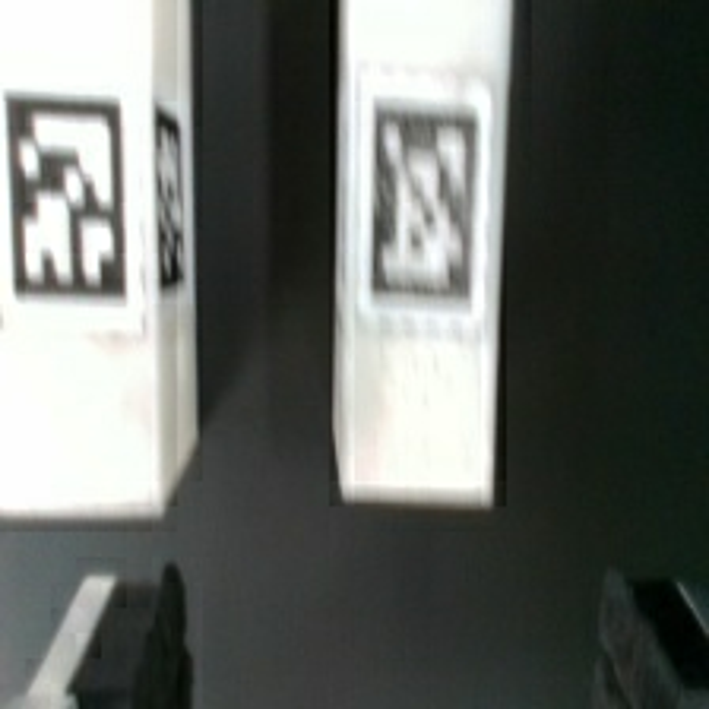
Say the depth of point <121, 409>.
Looks like 9.0cm.
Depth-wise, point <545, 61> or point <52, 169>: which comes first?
Point <52, 169>, I think.
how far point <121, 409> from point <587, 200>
I get 11.2cm.
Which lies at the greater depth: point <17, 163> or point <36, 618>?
Point <36, 618> lies farther out.
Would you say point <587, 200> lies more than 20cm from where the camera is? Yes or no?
No.
